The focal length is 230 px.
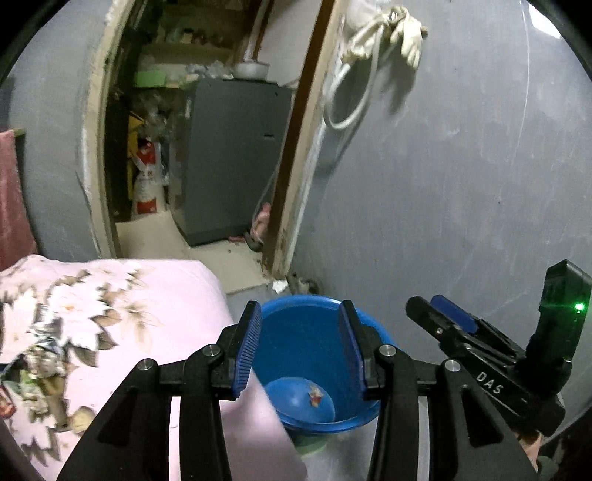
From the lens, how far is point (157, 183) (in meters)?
1.263

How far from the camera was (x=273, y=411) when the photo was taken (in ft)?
0.558

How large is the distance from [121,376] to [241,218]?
44.10 inches

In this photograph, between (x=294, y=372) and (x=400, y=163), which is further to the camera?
(x=400, y=163)

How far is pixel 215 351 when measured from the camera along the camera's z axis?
0.252 feet

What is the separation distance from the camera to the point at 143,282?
0.233 m

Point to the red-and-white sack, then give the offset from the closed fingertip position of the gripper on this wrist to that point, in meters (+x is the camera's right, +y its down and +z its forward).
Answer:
[148,177], offset (-0.964, -0.497, 1.057)

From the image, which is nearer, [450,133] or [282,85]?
[450,133]

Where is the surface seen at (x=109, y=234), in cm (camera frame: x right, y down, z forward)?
(-58.7, -4.8, 53.1)

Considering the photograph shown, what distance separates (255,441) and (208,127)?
1024 millimetres

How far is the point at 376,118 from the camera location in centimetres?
64.3

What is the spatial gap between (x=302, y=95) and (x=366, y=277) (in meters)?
0.725

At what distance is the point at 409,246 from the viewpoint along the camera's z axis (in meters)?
0.651

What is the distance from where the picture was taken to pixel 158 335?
185mm

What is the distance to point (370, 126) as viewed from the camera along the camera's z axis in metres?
0.670

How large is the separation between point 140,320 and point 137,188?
141.7 cm

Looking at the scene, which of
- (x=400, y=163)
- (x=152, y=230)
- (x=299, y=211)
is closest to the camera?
(x=400, y=163)

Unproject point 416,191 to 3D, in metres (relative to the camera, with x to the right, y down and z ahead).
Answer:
(0.355, -0.174, 0.598)
